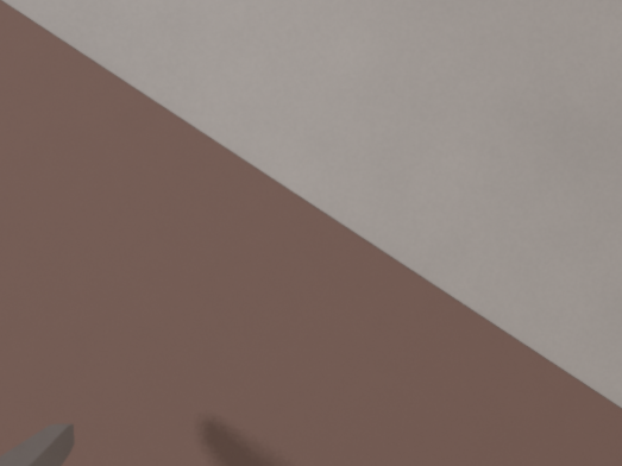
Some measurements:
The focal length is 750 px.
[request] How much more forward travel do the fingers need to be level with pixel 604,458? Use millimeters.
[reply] 31 mm.
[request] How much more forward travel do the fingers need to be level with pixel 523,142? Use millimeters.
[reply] 32 mm.
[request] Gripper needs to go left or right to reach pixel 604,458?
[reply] Right.
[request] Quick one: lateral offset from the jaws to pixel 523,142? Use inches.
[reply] 1.1 in to the right.
